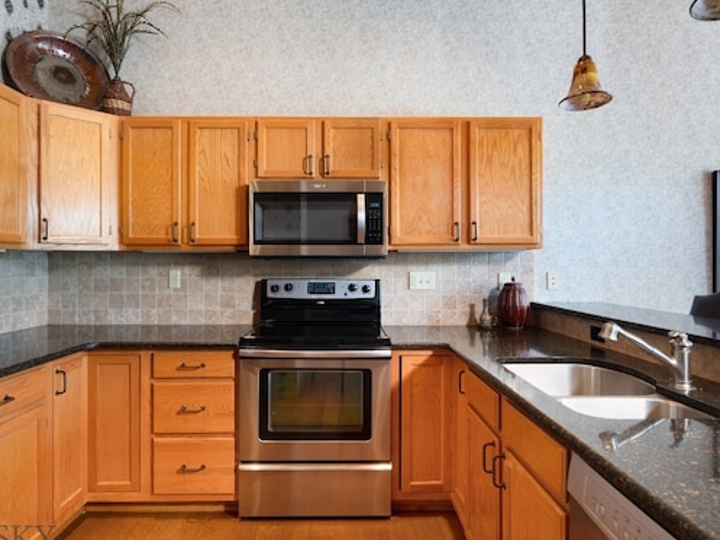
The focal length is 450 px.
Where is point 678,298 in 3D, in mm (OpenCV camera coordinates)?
(2054, 187, 2959)

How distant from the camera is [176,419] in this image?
2187mm

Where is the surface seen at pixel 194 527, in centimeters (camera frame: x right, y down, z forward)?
(-81, 125, 214)

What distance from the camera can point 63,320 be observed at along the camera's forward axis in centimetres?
267

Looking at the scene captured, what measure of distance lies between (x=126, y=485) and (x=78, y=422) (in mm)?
401

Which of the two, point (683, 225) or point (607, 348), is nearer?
point (607, 348)

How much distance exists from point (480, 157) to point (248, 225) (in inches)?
52.4

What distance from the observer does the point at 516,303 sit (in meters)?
2.60

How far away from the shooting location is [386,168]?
2477mm

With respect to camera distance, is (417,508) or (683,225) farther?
(683,225)

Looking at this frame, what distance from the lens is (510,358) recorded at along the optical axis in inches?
71.3

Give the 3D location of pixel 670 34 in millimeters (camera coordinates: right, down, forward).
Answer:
(1995, -1524, 2945)

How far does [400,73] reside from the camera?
282 centimetres

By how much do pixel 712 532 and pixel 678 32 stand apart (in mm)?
3371

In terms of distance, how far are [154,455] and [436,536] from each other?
1.43 metres

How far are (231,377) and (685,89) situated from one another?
10.9 feet

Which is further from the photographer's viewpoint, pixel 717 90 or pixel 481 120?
pixel 717 90

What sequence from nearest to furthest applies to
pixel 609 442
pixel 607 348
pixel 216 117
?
pixel 609 442, pixel 607 348, pixel 216 117

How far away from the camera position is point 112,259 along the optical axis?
2.70 m

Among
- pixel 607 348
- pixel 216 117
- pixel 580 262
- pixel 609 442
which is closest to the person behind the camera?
pixel 609 442

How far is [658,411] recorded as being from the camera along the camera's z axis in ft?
4.43

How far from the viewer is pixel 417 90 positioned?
283cm

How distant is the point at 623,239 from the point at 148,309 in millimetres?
3038
